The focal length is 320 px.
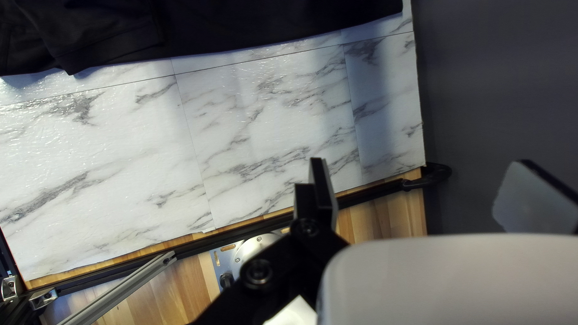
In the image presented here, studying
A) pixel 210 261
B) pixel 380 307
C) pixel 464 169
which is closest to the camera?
pixel 380 307

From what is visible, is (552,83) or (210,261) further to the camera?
(210,261)

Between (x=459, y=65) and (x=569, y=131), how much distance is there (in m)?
0.205

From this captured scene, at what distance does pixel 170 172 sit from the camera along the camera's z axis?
1.763 feet

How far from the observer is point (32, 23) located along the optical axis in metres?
0.427

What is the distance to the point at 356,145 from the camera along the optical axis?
639mm

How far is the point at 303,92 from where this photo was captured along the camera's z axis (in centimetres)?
58.7

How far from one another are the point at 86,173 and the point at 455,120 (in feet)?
2.213

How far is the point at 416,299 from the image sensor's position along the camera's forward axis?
66mm

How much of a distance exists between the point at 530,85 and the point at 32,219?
2.625 ft

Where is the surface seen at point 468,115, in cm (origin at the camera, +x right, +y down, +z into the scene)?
(33.9, -8.9, 61.8)

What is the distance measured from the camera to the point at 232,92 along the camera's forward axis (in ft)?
1.800

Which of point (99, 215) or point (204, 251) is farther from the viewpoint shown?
point (204, 251)

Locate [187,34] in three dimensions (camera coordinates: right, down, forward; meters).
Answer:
(-0.161, -0.203, 0.505)

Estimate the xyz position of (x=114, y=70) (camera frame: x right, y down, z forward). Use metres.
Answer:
(-0.269, -0.142, 0.486)

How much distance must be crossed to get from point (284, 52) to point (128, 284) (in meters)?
0.447

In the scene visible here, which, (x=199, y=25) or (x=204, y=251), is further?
(x=204, y=251)

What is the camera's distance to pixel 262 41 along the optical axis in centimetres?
54.4

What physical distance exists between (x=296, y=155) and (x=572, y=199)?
49.5cm

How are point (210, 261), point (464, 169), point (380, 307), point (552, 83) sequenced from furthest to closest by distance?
point (464, 169) > point (210, 261) > point (552, 83) > point (380, 307)

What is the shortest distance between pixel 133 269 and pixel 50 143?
0.787 ft

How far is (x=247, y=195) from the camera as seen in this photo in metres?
0.587

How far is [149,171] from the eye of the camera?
20.75 inches
